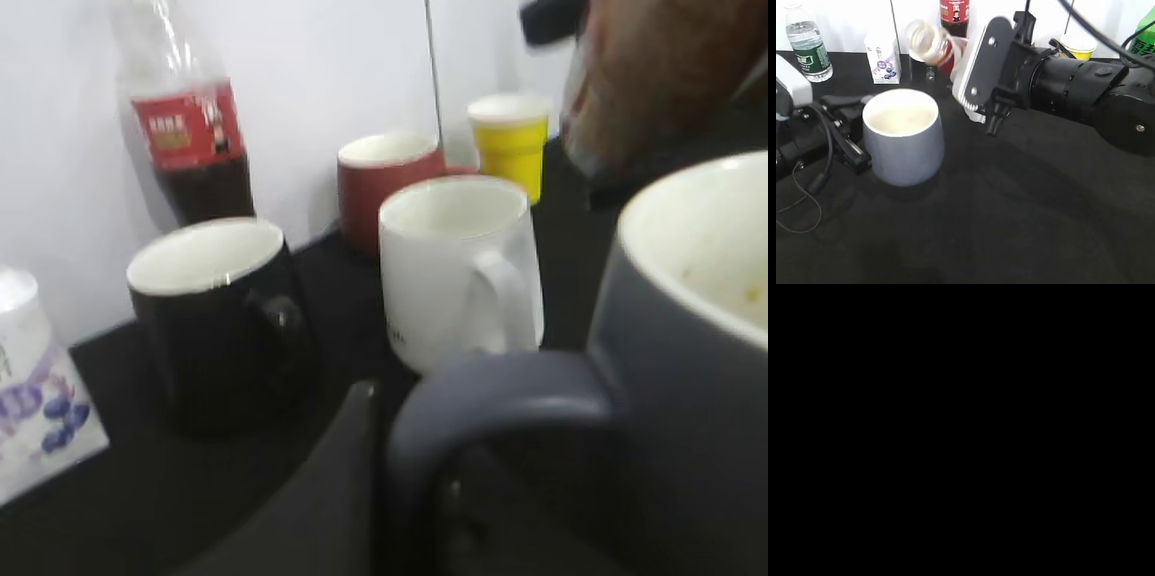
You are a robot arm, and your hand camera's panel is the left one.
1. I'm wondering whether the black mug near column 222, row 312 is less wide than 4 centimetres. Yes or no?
no
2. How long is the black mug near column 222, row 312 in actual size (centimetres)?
11.8 centimetres
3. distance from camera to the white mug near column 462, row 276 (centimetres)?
28.6 centimetres
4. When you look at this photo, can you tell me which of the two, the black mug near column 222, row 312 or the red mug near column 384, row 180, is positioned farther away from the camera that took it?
the red mug
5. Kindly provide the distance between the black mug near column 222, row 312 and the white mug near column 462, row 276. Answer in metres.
0.115 metres
